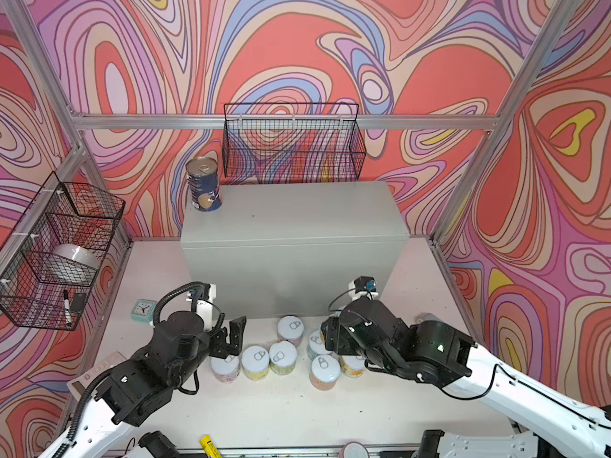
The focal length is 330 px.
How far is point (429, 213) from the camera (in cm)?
121.9
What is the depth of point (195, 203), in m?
0.792
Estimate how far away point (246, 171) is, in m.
1.066
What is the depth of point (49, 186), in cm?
82.2
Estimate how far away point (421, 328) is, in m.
0.490
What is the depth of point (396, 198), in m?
1.159
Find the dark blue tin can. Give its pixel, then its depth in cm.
(202, 171), 73.4 cm
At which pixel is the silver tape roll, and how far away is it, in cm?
(74, 262), 71.3 cm
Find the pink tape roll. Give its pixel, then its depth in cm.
(354, 457), 72.8 cm
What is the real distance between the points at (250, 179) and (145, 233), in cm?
47.3
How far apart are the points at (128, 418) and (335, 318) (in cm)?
37.7
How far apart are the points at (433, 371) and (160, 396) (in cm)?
38.4
